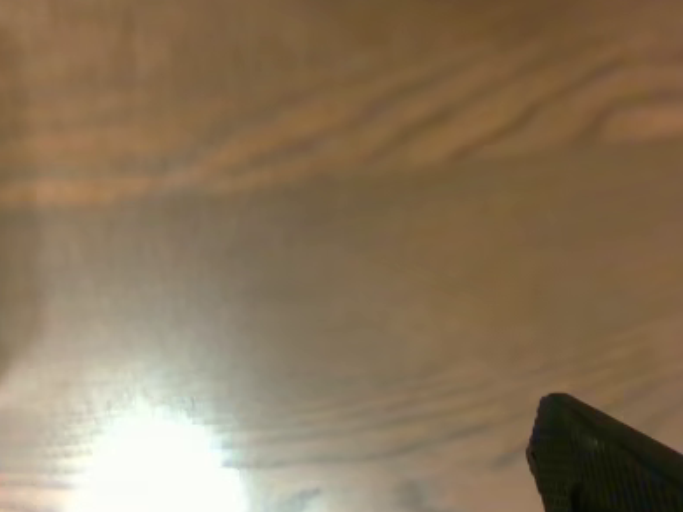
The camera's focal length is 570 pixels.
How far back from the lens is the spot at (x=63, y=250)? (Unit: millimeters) 314 millimeters.
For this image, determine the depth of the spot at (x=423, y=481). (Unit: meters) 0.344 meters.
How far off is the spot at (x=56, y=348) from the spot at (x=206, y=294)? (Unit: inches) 3.8 inches.
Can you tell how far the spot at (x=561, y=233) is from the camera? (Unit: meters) 0.337 meters.
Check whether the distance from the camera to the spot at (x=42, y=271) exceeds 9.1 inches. Yes.
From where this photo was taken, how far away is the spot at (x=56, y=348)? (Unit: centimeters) 31.9 centimeters.
